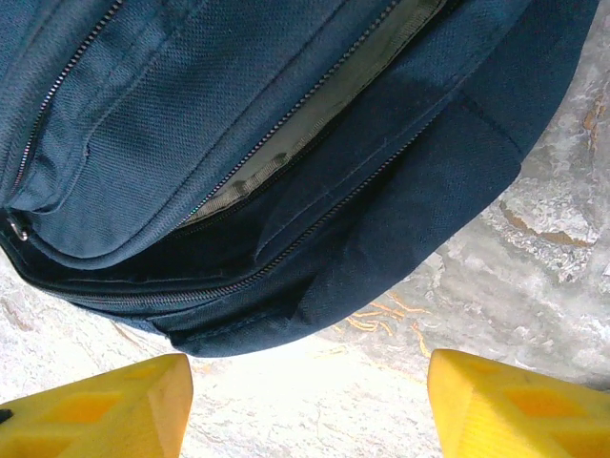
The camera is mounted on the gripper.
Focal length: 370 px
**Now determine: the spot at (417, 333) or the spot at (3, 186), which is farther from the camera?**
the spot at (417, 333)

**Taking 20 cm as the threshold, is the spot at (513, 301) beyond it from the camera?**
no

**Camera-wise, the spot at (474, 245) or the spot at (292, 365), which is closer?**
the spot at (474, 245)

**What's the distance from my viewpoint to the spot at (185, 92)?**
9.9 cm

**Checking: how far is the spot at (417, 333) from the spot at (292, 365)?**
7.1 cm

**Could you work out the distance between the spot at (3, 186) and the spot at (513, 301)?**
20.5 cm

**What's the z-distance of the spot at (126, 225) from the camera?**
12.5 cm

